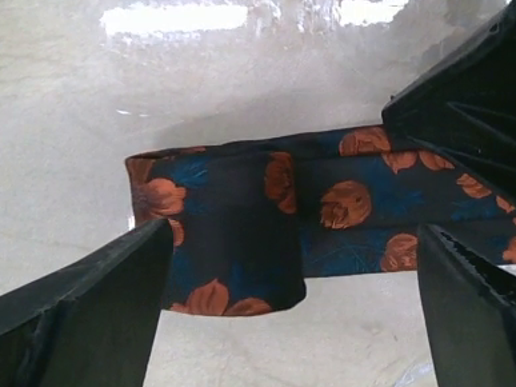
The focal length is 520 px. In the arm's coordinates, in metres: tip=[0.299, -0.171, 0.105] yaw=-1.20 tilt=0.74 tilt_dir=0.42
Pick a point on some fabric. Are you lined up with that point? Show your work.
Fabric: at (266, 215)
Where the gripper would land if lowered vertically: (302, 202)
Offset right in the picture: about -0.011 m
Offset up in the picture: about -0.002 m
Picture right, in the arm's axes = (cos(yaw), sin(yaw)) = (cos(-1.20), sin(-1.20)) = (0.362, -0.932)
Picture up, in the arm's axes = (-sin(yaw), cos(yaw)) = (0.932, 0.362)
Move = offset right * picture right + offset up * picture up = -0.011 * (0.362, -0.932) + (-0.002) * (0.932, 0.362) = (-0.006, 0.010) m
Target = tip + move = (0.299, -0.171) + (-0.006, 0.010) = (0.293, -0.161) m
Length of the move = sqrt((-0.006)^2 + 0.010^2) = 0.012 m
Lined up (within 0.02 m)? 0.012 < 0.02, so yes
